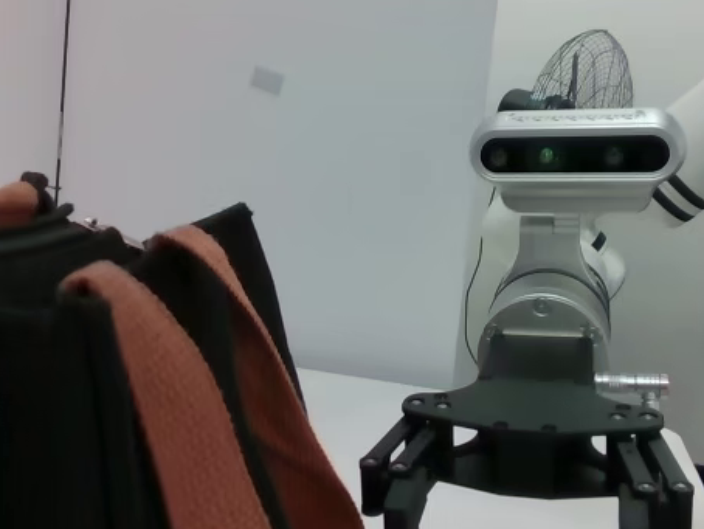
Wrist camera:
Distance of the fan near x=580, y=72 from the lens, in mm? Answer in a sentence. The fan near x=580, y=72 sits about 2332 mm away.
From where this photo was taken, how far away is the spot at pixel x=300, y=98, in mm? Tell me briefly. 873 mm from the camera.
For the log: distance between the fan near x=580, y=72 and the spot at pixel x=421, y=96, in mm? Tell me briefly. Estimated: 1591 mm.
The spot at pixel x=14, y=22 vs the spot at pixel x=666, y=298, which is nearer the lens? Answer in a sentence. That's the spot at pixel x=14, y=22.
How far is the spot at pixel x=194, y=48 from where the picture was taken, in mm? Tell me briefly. 881 mm, roughly.
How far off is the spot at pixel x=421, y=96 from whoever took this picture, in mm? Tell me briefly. Estimated at 858 mm.
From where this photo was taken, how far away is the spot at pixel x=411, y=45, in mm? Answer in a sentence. Its depth is about 851 mm.
